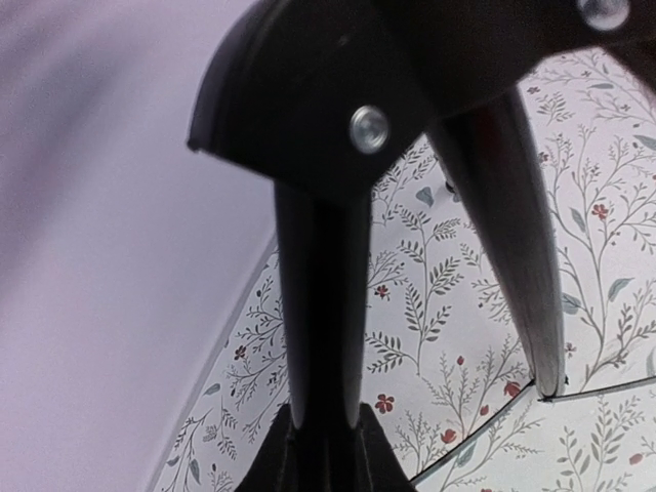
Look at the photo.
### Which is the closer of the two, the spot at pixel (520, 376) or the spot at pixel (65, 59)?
Measured from the camera, the closer of the spot at pixel (520, 376) and the spot at pixel (65, 59) is the spot at pixel (520, 376).

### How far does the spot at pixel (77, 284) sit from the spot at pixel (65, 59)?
The distance from the spot at pixel (65, 59) to the spot at pixel (77, 284) is 256 mm.

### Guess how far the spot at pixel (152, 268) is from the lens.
The scene depth at the spot at pixel (152, 268) is 383 mm.

